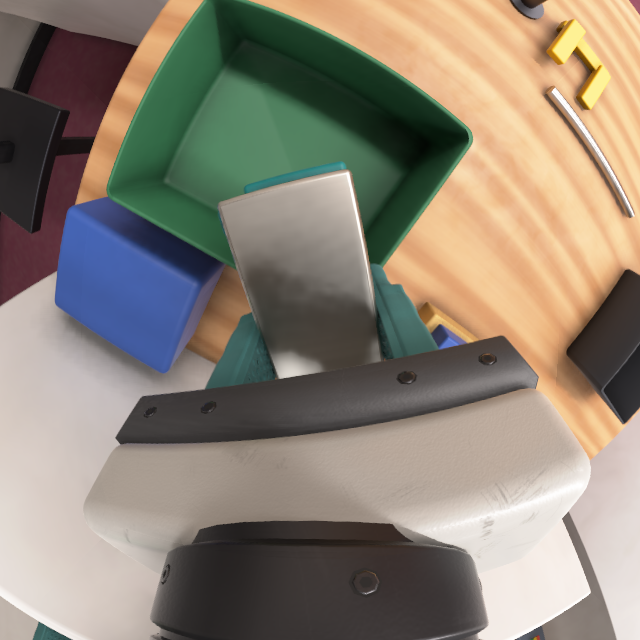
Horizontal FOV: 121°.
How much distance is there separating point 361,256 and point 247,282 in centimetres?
4.4

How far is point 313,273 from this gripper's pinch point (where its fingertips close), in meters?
0.072

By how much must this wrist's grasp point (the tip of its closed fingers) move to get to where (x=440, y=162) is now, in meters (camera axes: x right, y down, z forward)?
(0.088, -0.103, 0.012)

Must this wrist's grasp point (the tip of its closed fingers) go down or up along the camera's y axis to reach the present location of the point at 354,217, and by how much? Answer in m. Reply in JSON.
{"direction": "up", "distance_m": 0.020}

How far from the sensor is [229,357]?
0.380ft

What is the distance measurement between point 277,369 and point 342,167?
0.363 feet

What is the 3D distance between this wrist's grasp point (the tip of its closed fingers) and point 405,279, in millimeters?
166

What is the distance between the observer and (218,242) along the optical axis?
0.227 meters

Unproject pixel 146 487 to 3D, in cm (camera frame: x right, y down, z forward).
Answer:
(-3.7, 3.6, 5.1)

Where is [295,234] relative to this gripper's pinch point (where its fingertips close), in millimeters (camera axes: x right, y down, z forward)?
(-12, -14, -79)

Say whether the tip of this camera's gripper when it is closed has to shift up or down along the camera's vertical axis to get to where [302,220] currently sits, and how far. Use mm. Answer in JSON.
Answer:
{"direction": "up", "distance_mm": 18}

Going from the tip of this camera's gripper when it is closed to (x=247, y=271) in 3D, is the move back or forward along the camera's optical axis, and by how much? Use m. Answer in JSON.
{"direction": "back", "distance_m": 0.072}

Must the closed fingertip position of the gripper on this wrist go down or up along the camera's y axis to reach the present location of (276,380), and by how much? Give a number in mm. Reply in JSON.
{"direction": "down", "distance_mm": 33}

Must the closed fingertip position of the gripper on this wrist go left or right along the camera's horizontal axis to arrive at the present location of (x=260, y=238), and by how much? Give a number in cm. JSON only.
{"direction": "left", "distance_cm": 2.4}

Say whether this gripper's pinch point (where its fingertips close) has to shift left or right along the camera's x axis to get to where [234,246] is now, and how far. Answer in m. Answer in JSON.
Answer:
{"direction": "left", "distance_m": 0.035}

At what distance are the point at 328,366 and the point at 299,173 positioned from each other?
10.4cm

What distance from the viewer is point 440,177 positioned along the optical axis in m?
0.184

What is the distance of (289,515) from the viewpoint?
0.140ft

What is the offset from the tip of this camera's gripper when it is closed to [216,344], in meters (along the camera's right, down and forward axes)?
(-0.133, 0.047, 0.181)

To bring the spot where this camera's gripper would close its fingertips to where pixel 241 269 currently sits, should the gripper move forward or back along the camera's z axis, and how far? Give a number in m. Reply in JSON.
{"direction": "back", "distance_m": 0.073}
